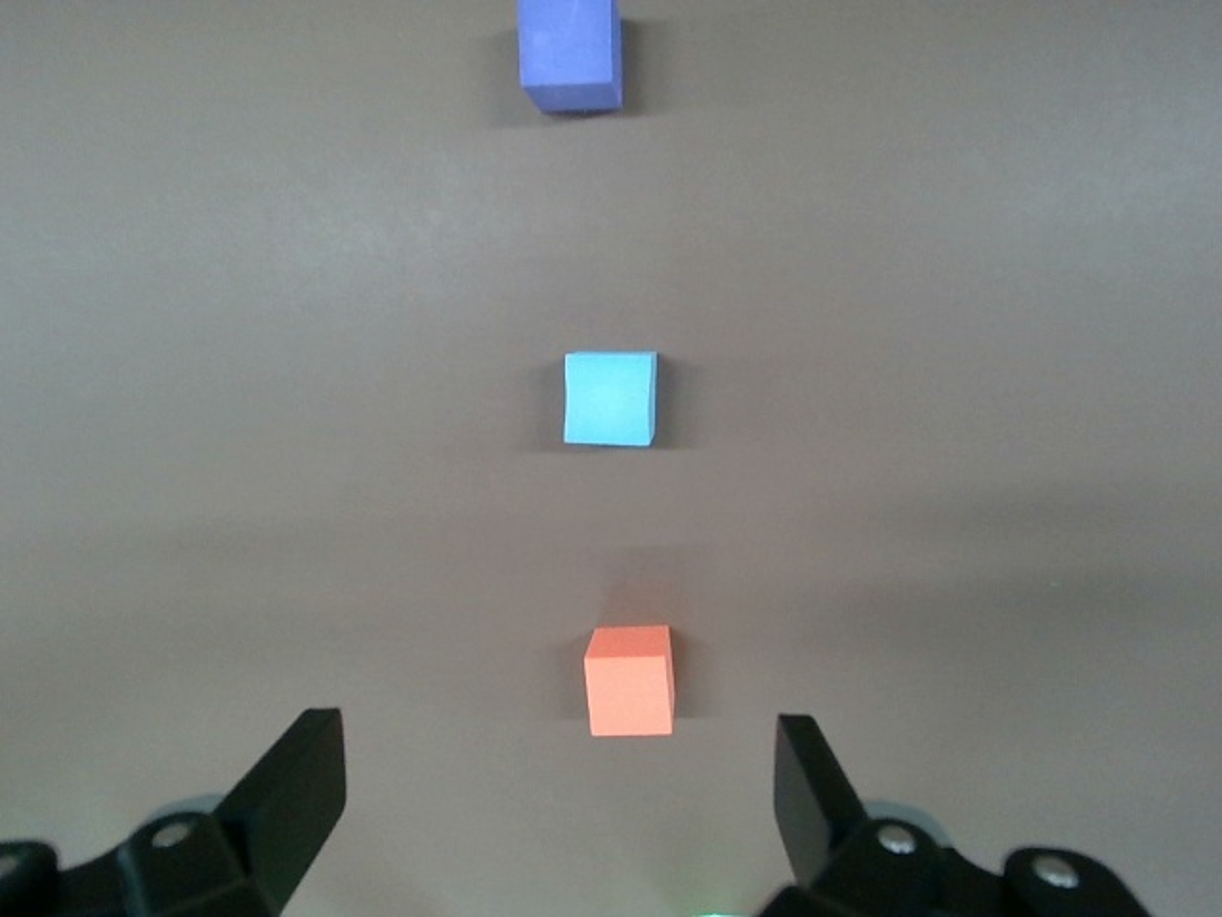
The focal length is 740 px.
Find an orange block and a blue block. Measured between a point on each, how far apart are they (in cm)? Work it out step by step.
Orange block: pixel (631, 681), depth ≈ 54.7 cm
Blue block: pixel (611, 400), depth ≈ 51.5 cm
Offset across the image ≈ 20.5 cm
Depth offset = 54.7 - 51.5 = 3.2 cm
Straight-line distance = √(offset across the image² + depth offset²) = √(20.5² + 3.2²) = 20.7 cm
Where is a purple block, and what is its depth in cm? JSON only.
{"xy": [569, 52], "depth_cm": 46.6}
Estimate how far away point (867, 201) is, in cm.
52.0
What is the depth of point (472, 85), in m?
0.532
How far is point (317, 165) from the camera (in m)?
0.554
